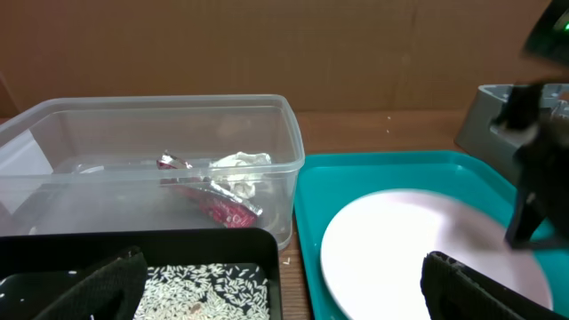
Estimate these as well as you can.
depth reading for the spot at (363,43):
56.1 cm
the spot at (358,245) camera distance:
30.1 cm
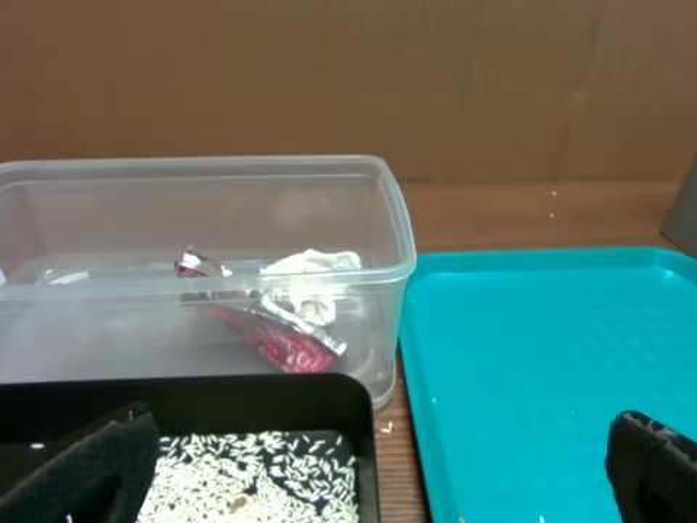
depth reading for the spot at (671,299):
39.3 cm
the spot at (98,87) camera distance:
55.4 cm
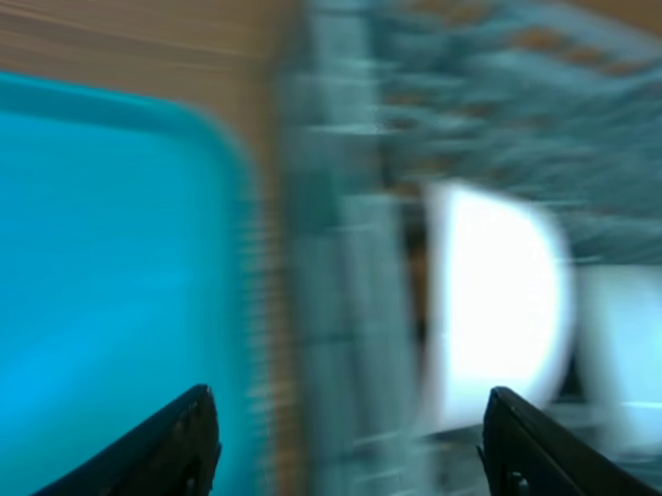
depth reading for the spot at (444,171):
31.6 cm
the spot at (228,152) camera distance:
26.6 cm
